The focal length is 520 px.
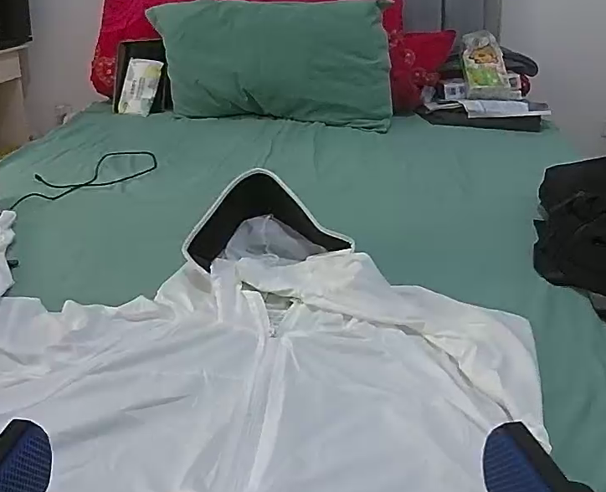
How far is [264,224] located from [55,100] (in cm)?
186.8

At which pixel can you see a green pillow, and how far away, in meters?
[273, 62], 1.322 meters

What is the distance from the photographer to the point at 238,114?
1.42 metres

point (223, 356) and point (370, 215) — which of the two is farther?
point (370, 215)

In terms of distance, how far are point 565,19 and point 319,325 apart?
6.501 feet

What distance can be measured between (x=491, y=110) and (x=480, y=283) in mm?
880

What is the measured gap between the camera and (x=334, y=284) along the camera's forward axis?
0.60 metres

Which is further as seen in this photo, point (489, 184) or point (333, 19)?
point (333, 19)

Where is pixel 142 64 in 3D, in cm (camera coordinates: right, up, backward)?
(-49.2, 57.8, -149.8)

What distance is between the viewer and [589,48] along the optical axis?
1.87m

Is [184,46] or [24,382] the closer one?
[24,382]

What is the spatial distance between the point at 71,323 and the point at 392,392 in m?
0.36

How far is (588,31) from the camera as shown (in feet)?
6.03

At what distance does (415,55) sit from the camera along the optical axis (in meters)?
1.42

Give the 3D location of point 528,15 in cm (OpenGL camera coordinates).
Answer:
(94.0, 96.0, -184.4)

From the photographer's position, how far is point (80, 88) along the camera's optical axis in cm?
207.8

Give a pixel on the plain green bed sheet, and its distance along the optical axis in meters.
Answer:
(398, 196), 0.904 meters

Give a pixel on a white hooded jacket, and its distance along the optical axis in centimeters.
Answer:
(239,397), 45.8 centimeters

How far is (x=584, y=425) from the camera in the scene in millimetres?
417

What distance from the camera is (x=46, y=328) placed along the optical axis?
1.759ft
